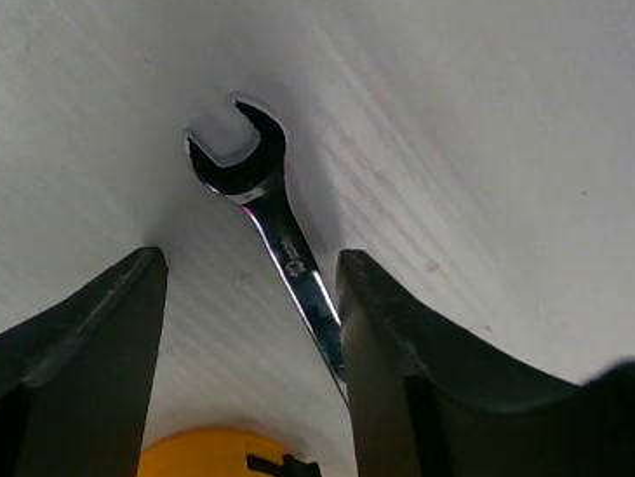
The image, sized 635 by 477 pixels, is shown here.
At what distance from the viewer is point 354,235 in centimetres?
15.7

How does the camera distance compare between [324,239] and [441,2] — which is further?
[324,239]

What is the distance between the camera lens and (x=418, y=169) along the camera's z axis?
0.152 m

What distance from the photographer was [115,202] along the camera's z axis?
14.0 cm

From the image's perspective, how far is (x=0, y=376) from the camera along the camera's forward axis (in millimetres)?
77

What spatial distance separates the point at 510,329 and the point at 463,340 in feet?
0.305

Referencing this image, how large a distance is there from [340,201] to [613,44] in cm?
6.8

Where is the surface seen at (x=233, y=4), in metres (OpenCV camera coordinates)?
(-0.016, -0.044, 0.125)

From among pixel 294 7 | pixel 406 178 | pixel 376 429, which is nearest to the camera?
pixel 376 429

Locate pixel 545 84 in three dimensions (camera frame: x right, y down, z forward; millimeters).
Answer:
(49, -34, 148)

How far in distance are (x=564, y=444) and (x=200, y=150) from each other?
0.106 metres

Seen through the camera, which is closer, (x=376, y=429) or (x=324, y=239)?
(x=376, y=429)

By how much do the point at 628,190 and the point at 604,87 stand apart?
29 mm

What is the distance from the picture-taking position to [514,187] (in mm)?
160

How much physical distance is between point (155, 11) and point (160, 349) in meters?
0.077

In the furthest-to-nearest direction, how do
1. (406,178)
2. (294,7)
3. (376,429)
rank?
(406,178) > (294,7) > (376,429)

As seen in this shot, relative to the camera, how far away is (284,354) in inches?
6.66

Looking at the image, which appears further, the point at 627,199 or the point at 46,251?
the point at 627,199

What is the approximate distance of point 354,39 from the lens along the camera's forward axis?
0.134 metres

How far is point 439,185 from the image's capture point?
15.5 centimetres

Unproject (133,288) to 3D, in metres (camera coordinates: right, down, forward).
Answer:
(-0.033, 0.009, 0.119)

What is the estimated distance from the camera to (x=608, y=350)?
19.3cm

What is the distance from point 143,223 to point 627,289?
0.125 meters
